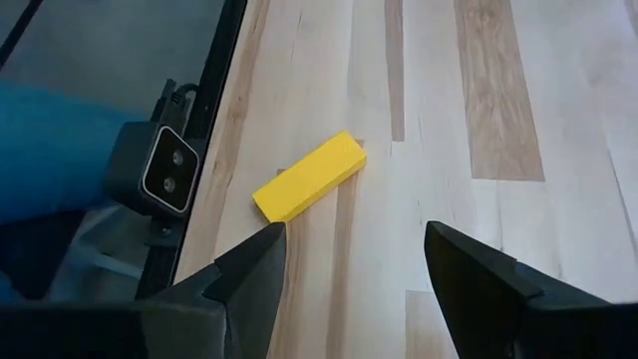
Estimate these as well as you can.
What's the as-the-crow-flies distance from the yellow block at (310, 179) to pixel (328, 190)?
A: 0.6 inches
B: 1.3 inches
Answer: A: 0.6 inches
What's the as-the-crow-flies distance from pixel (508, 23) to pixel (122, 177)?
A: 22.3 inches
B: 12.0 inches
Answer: B: 12.0 inches
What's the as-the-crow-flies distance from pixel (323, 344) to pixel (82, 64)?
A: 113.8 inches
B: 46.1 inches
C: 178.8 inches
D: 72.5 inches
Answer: D: 72.5 inches
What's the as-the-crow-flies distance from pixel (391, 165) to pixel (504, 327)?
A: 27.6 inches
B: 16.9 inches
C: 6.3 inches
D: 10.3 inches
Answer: C: 6.3 inches
